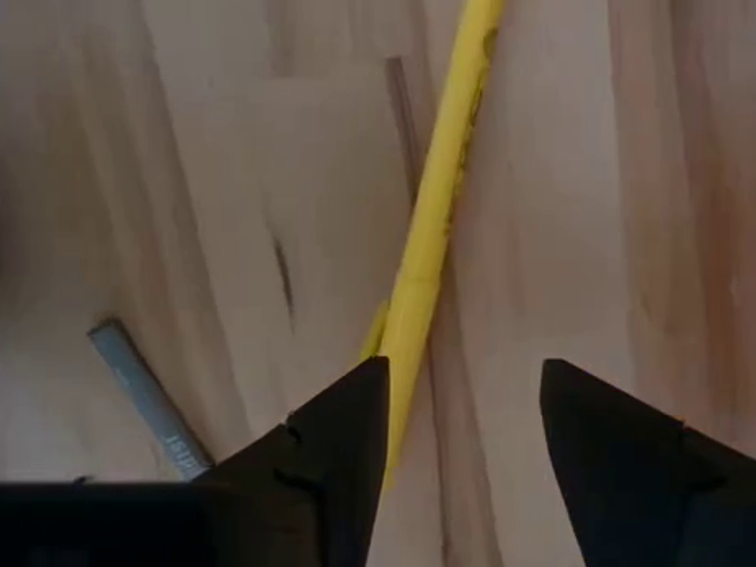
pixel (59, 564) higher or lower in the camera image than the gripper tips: lower
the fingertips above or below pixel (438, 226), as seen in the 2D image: below
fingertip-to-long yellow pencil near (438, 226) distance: 0.042 metres
